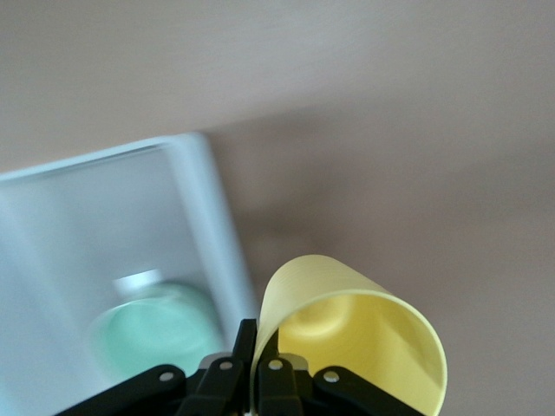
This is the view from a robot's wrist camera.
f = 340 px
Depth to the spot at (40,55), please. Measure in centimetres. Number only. 27.9
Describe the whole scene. A black gripper is holding a pale yellow cup above a plain beige-grey surface. To the left is a pale, blurry bin with a mint green cup inside it. A soft shadow falls on the surface beside the bin.
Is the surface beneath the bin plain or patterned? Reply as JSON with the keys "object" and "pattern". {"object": "surface", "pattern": "plain"}
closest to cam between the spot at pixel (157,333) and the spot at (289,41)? spot at (289,41)
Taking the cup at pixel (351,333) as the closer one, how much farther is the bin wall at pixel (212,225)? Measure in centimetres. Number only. 12.0
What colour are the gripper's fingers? Black, with silver-coloured screws
